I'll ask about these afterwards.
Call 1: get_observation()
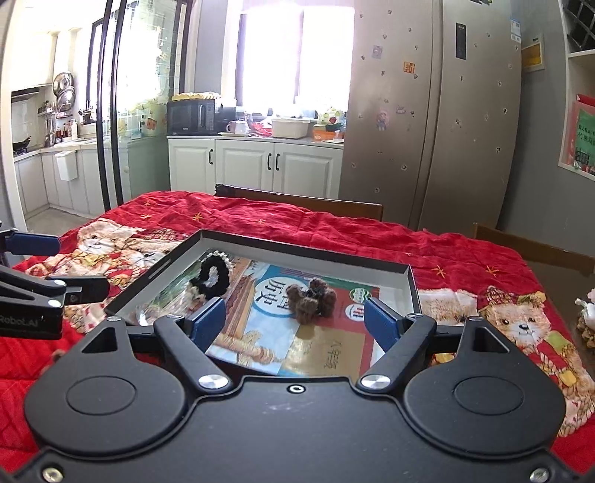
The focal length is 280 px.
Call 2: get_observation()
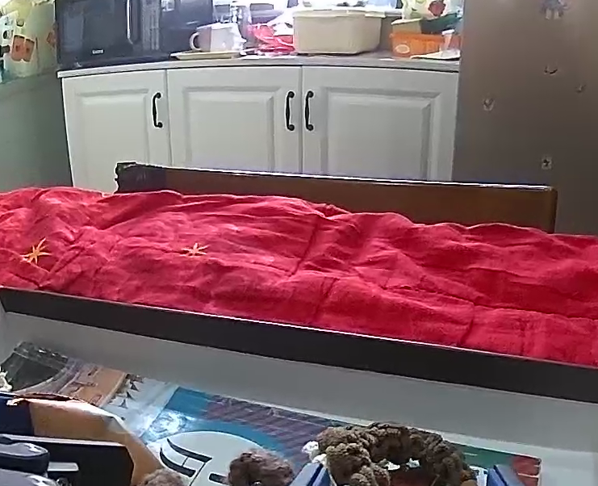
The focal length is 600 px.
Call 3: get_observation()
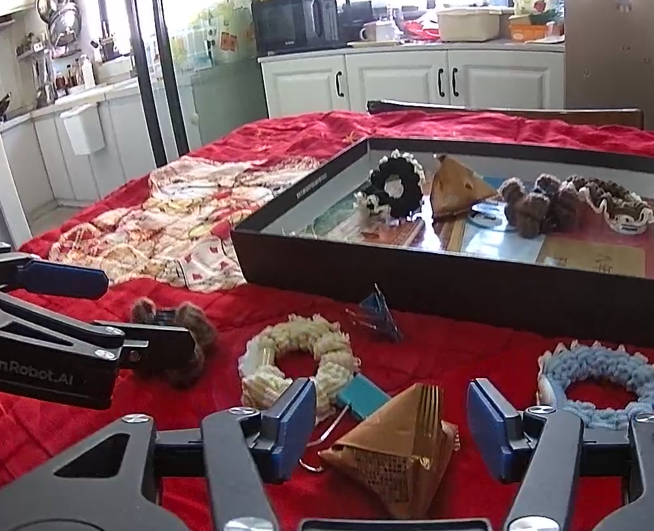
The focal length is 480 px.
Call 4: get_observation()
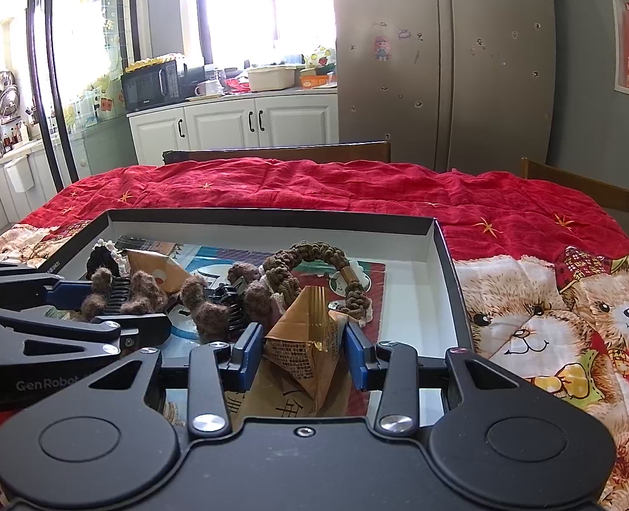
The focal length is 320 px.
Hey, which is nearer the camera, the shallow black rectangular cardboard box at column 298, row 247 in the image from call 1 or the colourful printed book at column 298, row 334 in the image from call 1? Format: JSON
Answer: {"value": "colourful printed book"}
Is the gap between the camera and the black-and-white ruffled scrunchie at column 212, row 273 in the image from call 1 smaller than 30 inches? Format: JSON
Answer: {"value": true}
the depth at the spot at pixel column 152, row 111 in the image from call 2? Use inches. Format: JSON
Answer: {"value_in": 72.8}
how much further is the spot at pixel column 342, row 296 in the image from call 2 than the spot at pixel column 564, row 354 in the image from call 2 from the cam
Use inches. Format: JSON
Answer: {"value_in": 2.1}
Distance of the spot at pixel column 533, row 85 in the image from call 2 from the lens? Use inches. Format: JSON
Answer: {"value_in": 43.5}
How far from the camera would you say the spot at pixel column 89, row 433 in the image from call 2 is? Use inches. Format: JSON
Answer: {"value_in": 7.6}
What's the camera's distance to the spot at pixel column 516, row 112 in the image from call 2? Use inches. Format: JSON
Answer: {"value_in": 44.9}
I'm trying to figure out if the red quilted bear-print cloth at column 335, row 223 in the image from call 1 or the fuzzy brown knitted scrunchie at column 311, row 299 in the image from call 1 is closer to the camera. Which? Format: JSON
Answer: {"value": "fuzzy brown knitted scrunchie"}
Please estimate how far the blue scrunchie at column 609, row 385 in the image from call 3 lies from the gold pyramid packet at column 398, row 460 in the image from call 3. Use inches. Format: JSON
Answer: {"value_in": 4.5}
